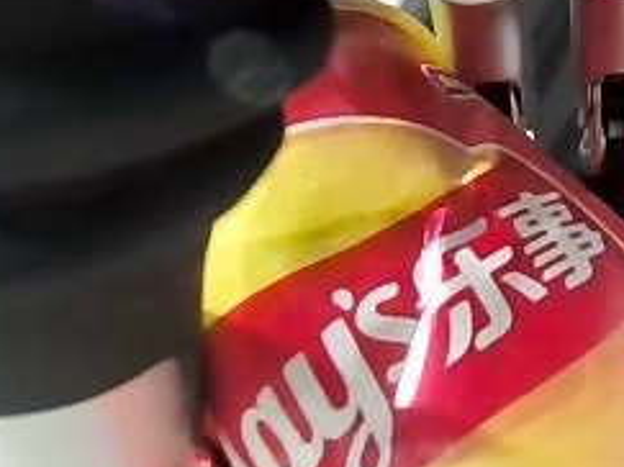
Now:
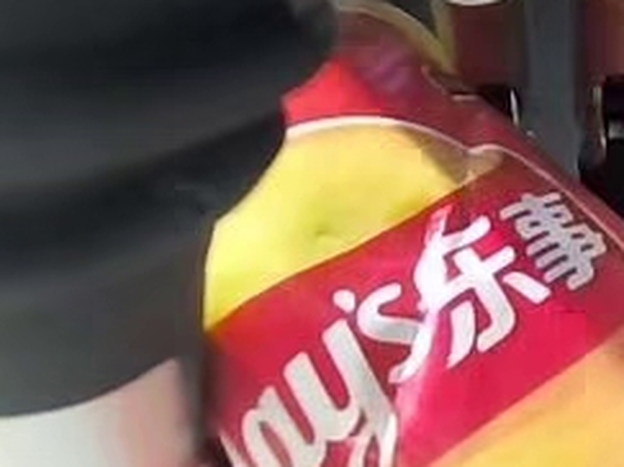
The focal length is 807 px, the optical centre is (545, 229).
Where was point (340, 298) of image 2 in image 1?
moved
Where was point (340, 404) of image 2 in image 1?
moved
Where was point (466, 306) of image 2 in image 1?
moved
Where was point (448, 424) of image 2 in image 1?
moved
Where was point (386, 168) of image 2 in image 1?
moved
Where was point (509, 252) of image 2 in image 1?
moved
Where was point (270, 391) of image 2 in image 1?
moved
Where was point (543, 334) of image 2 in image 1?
moved
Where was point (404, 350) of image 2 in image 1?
moved
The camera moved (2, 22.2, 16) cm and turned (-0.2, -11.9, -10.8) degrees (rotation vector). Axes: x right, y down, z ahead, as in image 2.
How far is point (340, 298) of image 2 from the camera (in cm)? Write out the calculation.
Same point in image 1: it moved, so can't triangulate
Depth ≈ 8.5 cm
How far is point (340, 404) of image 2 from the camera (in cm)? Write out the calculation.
Same point in image 1: it moved, so can't triangulate
Depth ≈ 8.0 cm
